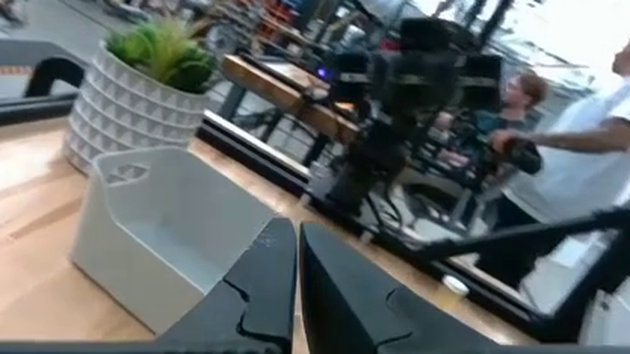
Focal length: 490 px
Operator: Estimate the camera's range to the spot at 216,236.
1. 466 mm
2. 299 mm
Robot: 1
Operator: Range to the spot at 561,230?
1. 1111 mm
2. 729 mm
Robot: 2
Operator: How distant is the spot at 216,236 from the spot at 302,241?
1. 683 mm
2. 384 mm
Robot: 2
Operator: Of the spot at 419,55 and the spot at 82,93, is the latter farther from the camera?
1. Yes
2. No
Robot: 2
Operator: Could you estimate how far the spot at 145,141 is from the camera?
1. 304 mm
2. 480 mm
3. 757 mm
Robot: 2
